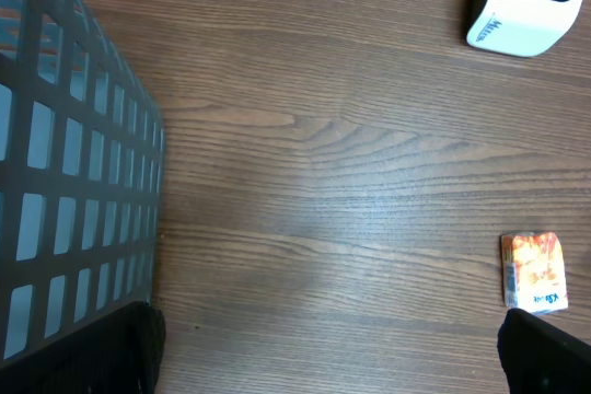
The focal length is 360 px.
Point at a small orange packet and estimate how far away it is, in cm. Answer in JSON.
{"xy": [532, 253], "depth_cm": 35.0}
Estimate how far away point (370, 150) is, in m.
0.370
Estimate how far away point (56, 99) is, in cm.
15.2
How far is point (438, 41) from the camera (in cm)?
38.4
